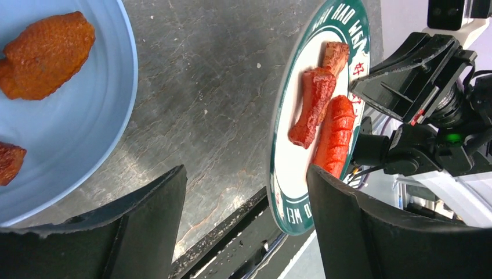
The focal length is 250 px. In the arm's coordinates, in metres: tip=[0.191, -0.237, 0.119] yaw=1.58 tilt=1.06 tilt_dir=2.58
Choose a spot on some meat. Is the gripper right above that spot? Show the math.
Meat: at (46, 54)
Where the gripper would land: (161, 156)
Error right in the image ≈ -0.083 m
Error up in the image ≈ 0.070 m
Image right, in the arm's axes = (cos(yaw), sin(yaw)) = (cos(1.58), sin(1.58)) = (-0.009, 1.000)
Image up, in the arm's axes = (-sin(yaw), cos(yaw)) = (-1.000, -0.009)
Move = error right × image right + error up × image up = -0.083 × (-0.009, 1.000) + 0.070 × (-1.000, -0.009) = (-0.069, -0.084) m
Target = tip + move = (0.191, -0.237) + (-0.069, -0.084) = (0.122, -0.321) m
Distance to move = √((-0.069)² + (-0.084)²) = 0.109 m
Lined up (within 0.02 m)? 0.109 ≥ 0.02, so no
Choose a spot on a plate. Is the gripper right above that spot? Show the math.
Plate: at (67, 127)
Where the gripper would land: (161, 156)
Error right in the image ≈ -0.072 m
Error up in the image ≈ 0.026 m
Image right, in the arm's axes = (cos(yaw), sin(yaw)) = (cos(1.58), sin(1.58)) = (-0.009, 1.000)
Image up, in the arm's axes = (-sin(yaw), cos(yaw)) = (-1.000, -0.009)
Move = error right × image right + error up × image up = -0.072 × (-0.009, 1.000) + 0.026 × (-1.000, -0.009) = (-0.025, -0.072) m
Target = tip + move = (0.191, -0.237) + (-0.025, -0.072) = (0.166, -0.309) m
Distance to move = √((-0.025)² + (-0.072)²) = 0.076 m
Lined up (within 0.02 m)? 0.076 ≥ 0.02, so no
